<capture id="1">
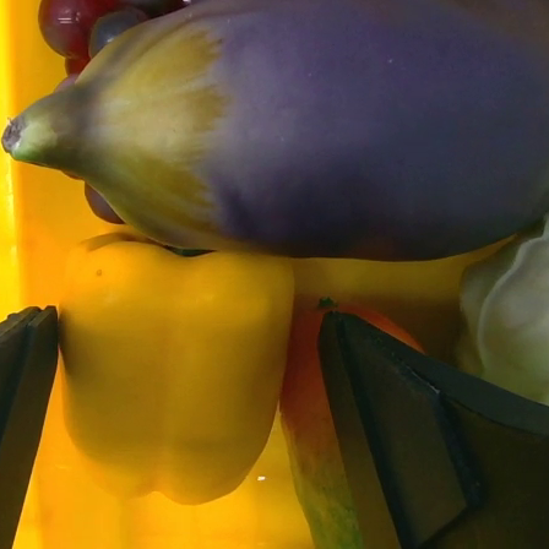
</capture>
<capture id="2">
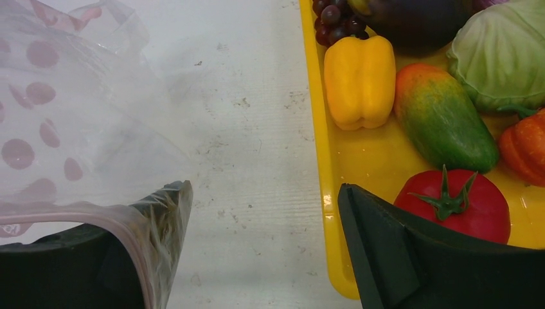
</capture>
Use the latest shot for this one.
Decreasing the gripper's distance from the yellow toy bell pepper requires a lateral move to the right.
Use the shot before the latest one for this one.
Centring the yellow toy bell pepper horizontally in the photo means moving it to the right.
